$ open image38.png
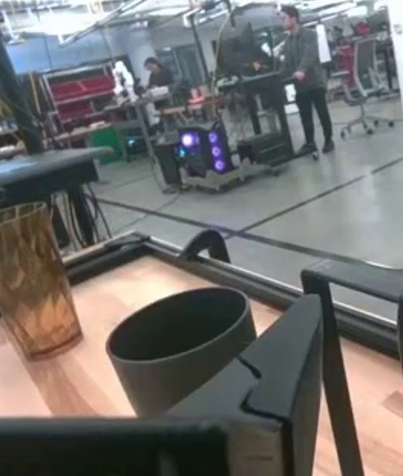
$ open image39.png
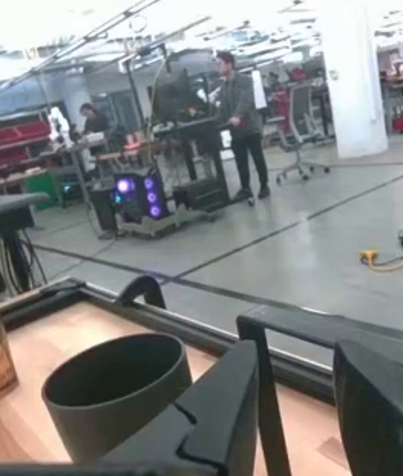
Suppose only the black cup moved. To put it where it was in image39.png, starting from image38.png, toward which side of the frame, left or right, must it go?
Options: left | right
left
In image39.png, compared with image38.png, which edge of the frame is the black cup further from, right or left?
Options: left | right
right
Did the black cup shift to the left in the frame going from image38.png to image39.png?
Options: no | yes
yes
